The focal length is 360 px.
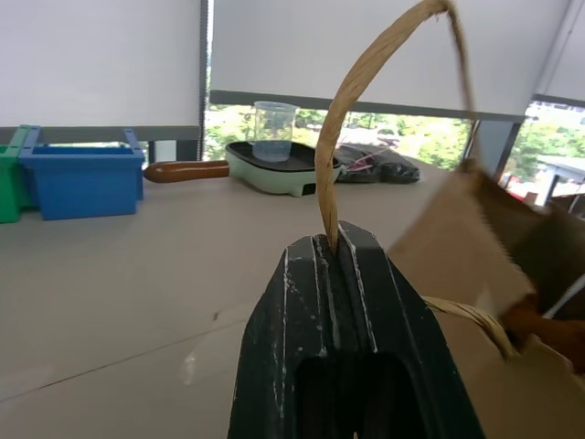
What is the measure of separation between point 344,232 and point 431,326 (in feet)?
0.091

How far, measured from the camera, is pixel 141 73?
25.56 inches

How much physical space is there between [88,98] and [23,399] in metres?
0.552

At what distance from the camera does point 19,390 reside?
0.725 ft

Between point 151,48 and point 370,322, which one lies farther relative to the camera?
point 151,48

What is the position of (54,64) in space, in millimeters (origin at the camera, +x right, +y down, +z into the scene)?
(-383, -254, 578)

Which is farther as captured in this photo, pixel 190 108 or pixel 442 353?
pixel 190 108

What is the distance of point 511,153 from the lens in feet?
4.086

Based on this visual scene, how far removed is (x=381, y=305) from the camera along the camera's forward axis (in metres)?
0.063

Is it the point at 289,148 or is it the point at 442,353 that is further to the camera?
the point at 289,148

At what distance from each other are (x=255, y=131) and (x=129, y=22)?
28.0cm

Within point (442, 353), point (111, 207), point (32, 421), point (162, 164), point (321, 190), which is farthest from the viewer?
point (162, 164)

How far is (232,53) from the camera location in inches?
28.65

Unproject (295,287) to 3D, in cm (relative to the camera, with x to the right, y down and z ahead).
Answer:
(0.1, 1.3, 6.7)

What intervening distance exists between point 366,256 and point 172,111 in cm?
71.9

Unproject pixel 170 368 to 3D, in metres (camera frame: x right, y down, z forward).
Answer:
(-0.084, 0.104, 0.251)

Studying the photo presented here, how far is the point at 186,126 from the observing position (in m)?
0.737

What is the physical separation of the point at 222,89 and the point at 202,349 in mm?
615

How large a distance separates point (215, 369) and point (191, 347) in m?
0.028

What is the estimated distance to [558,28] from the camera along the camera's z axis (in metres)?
1.081

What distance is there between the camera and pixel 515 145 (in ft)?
4.093

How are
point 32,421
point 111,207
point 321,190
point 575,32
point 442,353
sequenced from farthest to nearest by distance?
1. point 575,32
2. point 111,207
3. point 32,421
4. point 321,190
5. point 442,353

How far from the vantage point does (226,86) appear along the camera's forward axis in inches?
29.63
